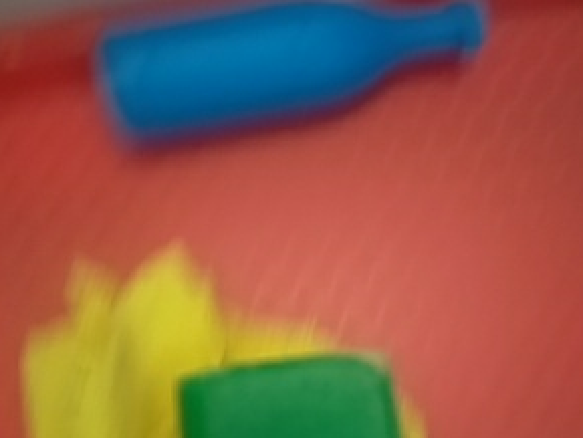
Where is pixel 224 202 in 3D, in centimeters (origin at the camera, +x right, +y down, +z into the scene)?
(-2.0, -0.5, 20.5)

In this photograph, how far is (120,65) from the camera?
190mm

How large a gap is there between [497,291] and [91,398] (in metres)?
0.120

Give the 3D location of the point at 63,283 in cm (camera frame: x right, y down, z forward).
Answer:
(-6.7, 1.8, 19.7)

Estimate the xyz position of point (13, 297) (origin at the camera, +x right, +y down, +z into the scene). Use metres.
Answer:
(-0.082, 0.022, 0.196)

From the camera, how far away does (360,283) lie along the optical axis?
0.198 m

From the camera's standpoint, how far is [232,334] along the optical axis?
0.188 meters

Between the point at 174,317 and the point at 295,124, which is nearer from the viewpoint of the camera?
the point at 174,317

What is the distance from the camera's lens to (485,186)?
20.8cm

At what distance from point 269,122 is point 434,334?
82 millimetres

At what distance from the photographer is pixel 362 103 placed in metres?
0.214

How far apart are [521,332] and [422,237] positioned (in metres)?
0.041

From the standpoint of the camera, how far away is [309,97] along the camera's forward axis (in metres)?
0.200

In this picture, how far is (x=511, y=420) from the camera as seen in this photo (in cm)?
18.8

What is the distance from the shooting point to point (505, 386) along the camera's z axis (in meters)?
0.190

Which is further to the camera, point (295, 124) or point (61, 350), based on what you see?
point (295, 124)

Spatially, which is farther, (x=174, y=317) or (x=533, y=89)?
(x=533, y=89)

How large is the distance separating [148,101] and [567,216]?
0.426 feet

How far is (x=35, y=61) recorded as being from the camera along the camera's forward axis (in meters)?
0.207

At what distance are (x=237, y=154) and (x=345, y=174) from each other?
3.4 cm

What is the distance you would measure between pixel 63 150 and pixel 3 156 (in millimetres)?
19
